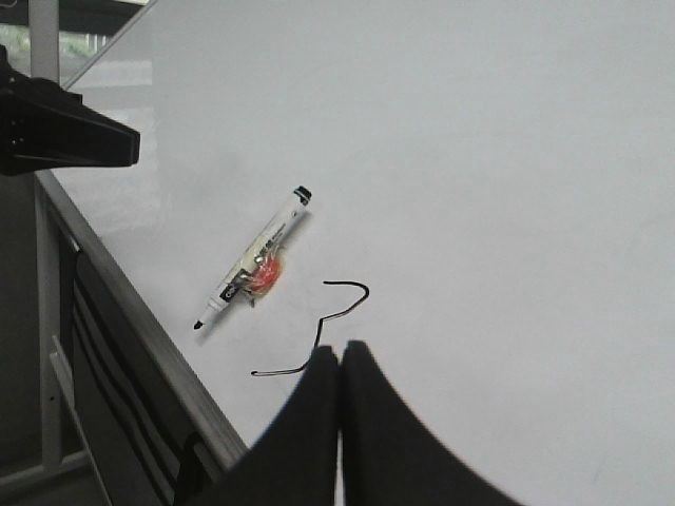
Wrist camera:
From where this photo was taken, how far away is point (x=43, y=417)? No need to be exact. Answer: Roughly 1100mm.
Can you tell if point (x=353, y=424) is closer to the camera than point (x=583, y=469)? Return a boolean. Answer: true
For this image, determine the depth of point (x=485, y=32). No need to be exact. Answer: About 445mm.
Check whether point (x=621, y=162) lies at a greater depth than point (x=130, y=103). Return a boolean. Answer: false
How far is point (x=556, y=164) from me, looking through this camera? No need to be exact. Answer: It's about 347mm away.
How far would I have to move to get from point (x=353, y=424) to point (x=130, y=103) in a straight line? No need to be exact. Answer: Roughly 708mm.
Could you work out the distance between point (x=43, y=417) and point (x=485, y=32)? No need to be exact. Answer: Looks like 1139mm.
